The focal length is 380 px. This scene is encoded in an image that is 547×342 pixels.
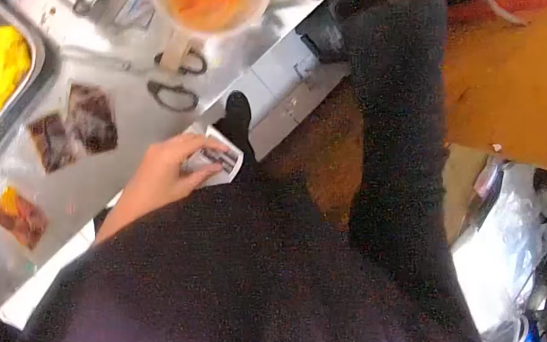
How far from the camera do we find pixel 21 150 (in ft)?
1.468

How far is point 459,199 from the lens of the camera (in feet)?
2.336

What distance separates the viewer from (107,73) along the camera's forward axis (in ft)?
1.551

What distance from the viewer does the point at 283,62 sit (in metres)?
1.408

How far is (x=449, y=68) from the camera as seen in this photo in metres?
0.772

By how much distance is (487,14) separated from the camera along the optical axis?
2.559 feet

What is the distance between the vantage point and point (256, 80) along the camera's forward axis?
1374 mm

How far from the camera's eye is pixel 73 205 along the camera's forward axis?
488mm
